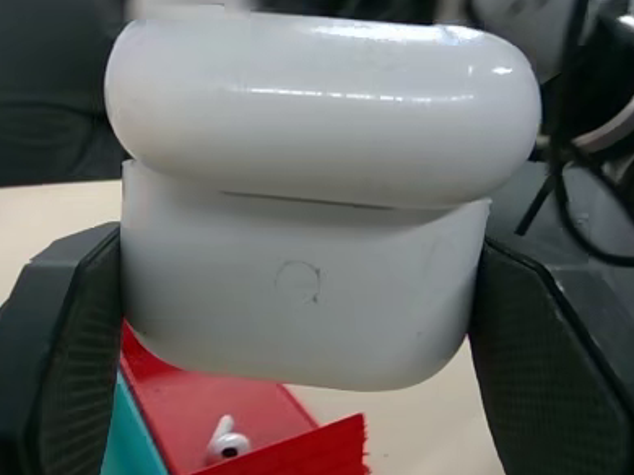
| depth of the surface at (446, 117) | 7.5 centimetres. |
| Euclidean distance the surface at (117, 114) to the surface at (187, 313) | 2.9 centimetres. |
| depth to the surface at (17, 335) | 6.6 centimetres. |
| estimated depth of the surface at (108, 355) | 8.8 centimetres. |
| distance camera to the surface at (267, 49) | 7.7 centimetres. |
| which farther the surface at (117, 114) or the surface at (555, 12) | The surface at (555, 12). |
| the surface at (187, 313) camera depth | 8.9 centimetres. |
